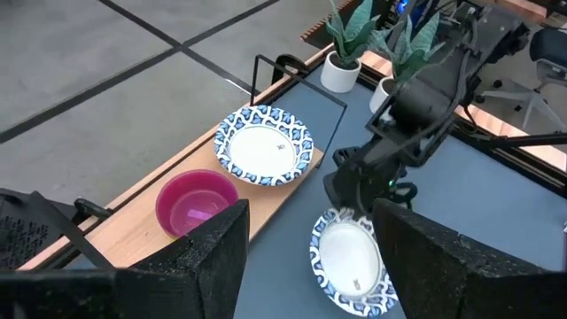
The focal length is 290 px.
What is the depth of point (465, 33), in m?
0.37
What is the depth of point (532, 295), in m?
0.04
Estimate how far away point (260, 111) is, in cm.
58.0
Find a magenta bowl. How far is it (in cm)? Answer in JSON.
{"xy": [199, 193], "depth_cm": 46.3}
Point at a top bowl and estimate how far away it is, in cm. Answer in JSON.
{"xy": [262, 137], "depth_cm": 58.0}
